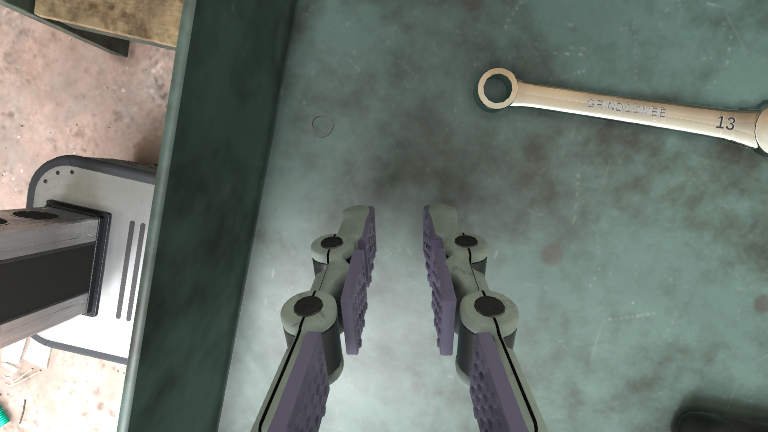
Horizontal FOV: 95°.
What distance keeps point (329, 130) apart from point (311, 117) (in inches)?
0.47

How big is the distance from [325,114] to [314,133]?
1.2 centimetres

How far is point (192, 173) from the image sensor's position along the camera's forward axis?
13.0 centimetres

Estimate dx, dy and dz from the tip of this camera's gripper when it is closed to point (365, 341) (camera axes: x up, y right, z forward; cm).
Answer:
(-5.9, -1.7, 6.8)

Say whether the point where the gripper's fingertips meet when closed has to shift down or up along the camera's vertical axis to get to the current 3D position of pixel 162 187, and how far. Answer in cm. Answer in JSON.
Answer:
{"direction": "up", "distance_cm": 2.3}

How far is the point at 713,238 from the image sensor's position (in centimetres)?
19.6

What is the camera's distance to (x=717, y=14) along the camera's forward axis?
0.184 m

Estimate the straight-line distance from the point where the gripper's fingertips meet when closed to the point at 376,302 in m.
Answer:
0.076

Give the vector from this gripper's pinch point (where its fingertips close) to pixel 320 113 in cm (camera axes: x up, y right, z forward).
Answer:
(6.9, -4.0, 5.5)

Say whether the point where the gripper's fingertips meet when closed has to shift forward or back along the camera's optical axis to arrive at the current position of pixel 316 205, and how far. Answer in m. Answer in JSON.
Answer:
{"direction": "forward", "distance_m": 0.061}

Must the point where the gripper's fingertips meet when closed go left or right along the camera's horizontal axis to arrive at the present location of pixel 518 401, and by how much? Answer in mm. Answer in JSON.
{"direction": "right", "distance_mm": 21}

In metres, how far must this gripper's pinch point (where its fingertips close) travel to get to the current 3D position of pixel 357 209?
0.024

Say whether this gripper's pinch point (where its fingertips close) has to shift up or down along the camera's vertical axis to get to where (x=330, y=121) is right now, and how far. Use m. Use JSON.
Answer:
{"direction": "up", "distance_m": 0.065}

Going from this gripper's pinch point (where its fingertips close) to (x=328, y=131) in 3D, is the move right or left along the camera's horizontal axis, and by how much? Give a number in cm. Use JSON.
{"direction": "left", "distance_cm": 3.6}

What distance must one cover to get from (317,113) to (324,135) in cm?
1.2

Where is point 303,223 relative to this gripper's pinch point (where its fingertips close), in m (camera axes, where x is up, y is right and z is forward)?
(0.009, -0.051, 0.063)

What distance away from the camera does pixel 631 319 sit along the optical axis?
201 millimetres

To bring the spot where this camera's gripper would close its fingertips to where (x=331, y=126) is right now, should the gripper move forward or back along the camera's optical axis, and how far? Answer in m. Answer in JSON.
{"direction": "forward", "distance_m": 0.055}

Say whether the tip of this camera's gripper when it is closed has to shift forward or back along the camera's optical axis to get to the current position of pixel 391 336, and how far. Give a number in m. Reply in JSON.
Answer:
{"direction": "forward", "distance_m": 0.068}

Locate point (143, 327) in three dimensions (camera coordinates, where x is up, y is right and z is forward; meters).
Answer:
(-0.038, -0.082, 0.122)
